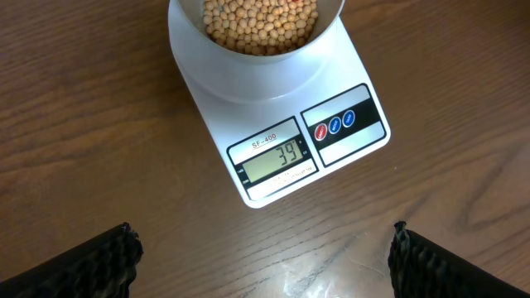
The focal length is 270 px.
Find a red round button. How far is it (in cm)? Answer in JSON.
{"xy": [320, 131], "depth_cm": 24.4}
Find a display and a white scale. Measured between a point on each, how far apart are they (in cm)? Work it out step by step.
Display: pixel (282, 156), depth ≈ 24.1 cm
White scale: pixel (291, 111), depth ≈ 23.9 cm
Gap in the image plane ≈ 4.0 cm
Depth gap = 24.1 - 23.9 = 0.2 cm
Total distance = sqrt(gap in the image plane^2 + depth gap^2) = sqrt(4.0^2 + 0.2^2) = 4.0 cm
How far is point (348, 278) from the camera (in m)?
0.258
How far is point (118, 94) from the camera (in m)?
0.251
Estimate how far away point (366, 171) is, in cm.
26.4
